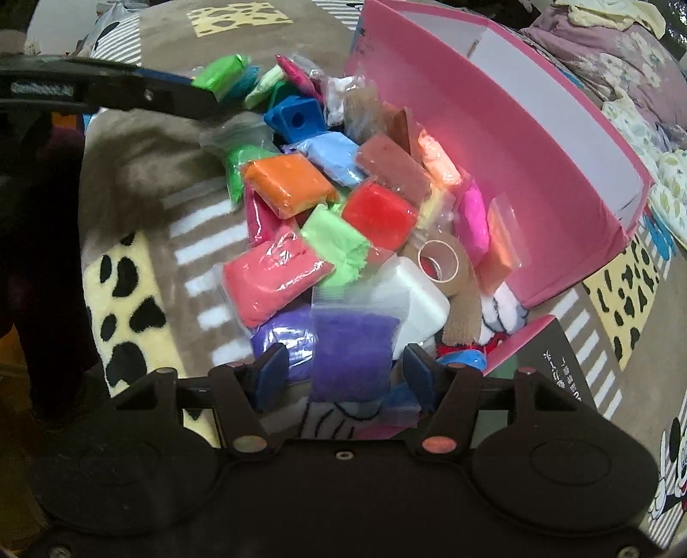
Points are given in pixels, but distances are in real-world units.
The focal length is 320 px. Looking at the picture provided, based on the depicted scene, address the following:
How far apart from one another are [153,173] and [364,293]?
0.598 feet

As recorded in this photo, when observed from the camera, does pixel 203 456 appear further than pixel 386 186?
No

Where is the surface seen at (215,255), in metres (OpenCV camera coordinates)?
(-0.080, -0.014, 0.188)

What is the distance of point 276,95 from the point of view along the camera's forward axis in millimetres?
220

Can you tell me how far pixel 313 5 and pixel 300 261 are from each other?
0.504m

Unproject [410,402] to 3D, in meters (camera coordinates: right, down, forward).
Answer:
(0.033, 0.064, 0.153)

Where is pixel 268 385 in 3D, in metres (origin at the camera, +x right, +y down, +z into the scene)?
(-0.026, 0.036, 0.102)

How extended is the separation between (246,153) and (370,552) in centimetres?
22.0

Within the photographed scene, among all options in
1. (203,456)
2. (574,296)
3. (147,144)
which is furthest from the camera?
(574,296)

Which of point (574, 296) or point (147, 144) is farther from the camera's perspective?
point (574, 296)

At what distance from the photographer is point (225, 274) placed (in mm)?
167

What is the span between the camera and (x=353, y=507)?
0.042 meters

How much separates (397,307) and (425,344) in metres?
0.047

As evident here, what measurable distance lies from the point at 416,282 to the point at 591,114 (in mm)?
302

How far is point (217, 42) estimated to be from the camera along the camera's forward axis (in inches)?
11.30

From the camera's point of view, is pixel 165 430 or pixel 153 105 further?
pixel 153 105

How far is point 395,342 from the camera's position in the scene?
16.2 cm

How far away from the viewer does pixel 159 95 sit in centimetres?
11.2

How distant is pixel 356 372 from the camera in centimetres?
15.2

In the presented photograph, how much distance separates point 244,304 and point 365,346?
0.065 meters

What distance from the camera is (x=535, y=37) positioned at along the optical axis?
28.82 inches

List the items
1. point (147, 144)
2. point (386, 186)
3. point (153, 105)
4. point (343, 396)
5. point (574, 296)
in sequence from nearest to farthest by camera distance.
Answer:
point (153, 105)
point (343, 396)
point (386, 186)
point (147, 144)
point (574, 296)

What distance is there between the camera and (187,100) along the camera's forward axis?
0.123m
